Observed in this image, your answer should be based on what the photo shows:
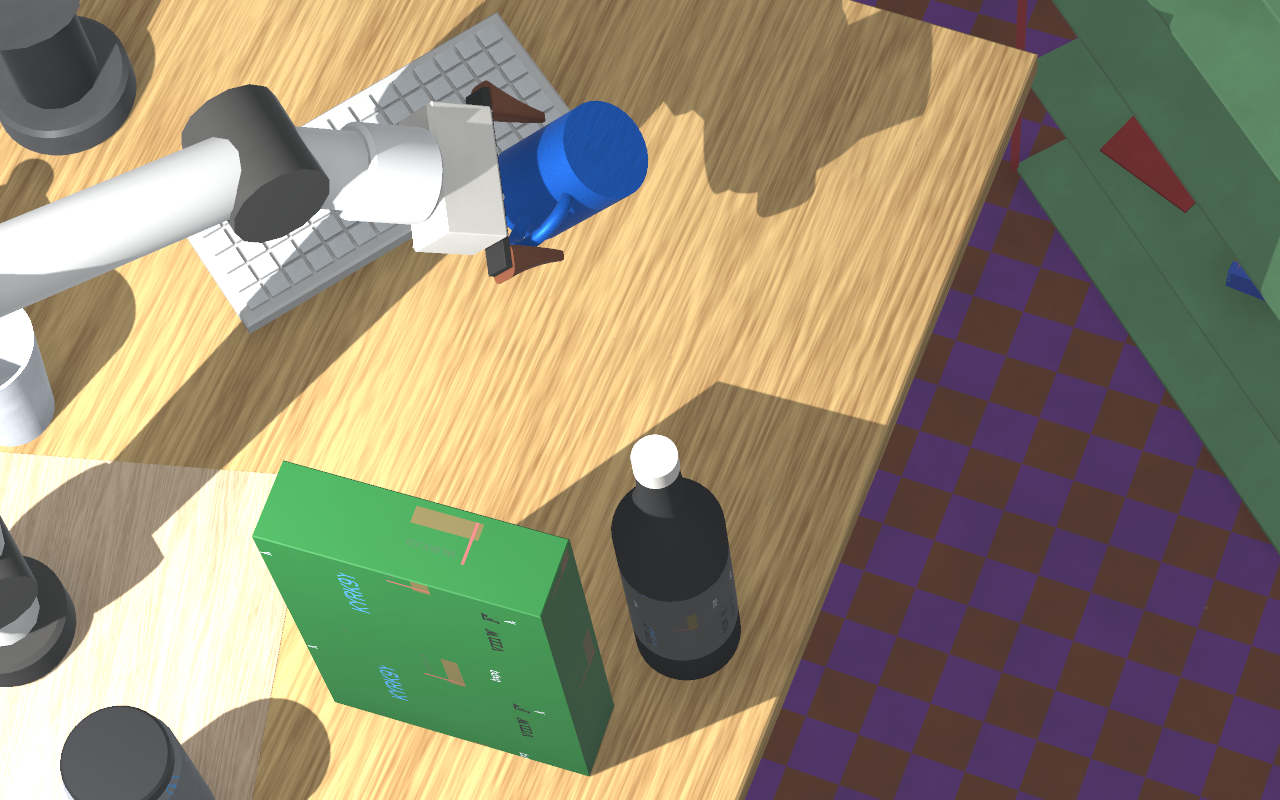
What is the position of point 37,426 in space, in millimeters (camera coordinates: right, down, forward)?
(-450, 20, 2323)

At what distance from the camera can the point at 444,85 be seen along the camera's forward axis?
7.942ft

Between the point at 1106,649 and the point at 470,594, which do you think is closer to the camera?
the point at 470,594

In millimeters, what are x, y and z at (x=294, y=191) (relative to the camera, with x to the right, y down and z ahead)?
(-224, -135, 2015)

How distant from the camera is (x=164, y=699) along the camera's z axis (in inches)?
88.05

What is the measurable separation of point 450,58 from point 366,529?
23.48 inches

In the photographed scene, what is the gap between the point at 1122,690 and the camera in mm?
2886

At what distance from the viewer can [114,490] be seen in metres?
2.312

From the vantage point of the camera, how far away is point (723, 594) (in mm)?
2110

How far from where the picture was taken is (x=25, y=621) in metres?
2.217

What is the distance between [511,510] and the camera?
2.278m

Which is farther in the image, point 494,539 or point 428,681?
point 428,681

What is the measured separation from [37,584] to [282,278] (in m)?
0.301

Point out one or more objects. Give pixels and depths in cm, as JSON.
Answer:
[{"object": "bottle", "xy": [675, 566], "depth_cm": 203.4}]

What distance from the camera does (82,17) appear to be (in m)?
2.458

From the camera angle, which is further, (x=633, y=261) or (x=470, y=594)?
(x=633, y=261)

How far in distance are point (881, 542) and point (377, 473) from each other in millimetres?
797

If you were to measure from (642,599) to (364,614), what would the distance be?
7.59 inches
